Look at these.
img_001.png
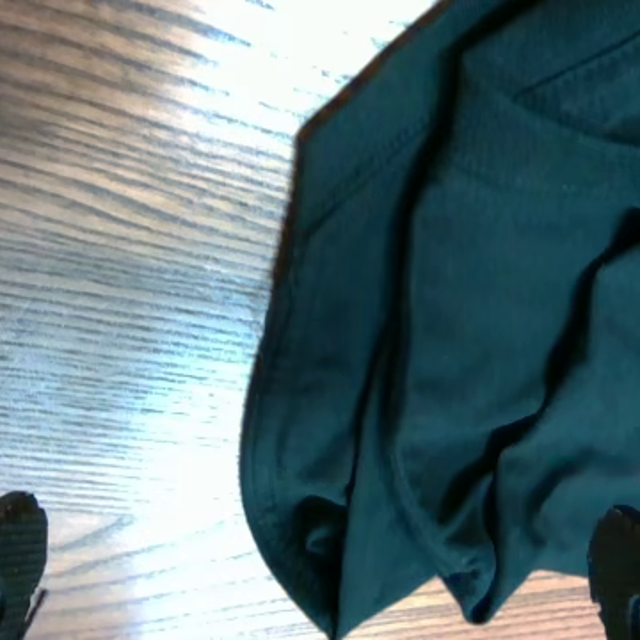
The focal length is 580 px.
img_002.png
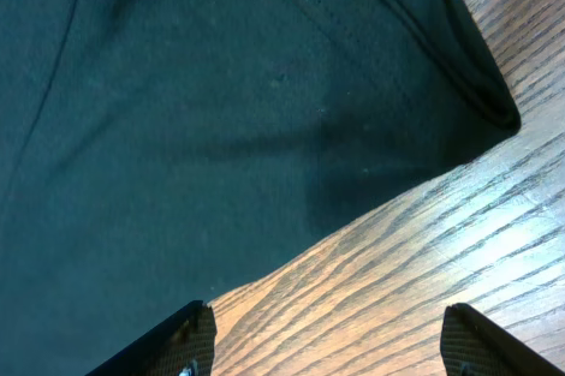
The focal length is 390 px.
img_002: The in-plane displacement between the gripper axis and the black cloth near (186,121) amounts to 53 millimeters to the left and 30 millimeters up.
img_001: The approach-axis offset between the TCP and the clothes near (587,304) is 92 millimeters.
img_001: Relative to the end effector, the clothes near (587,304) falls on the right.
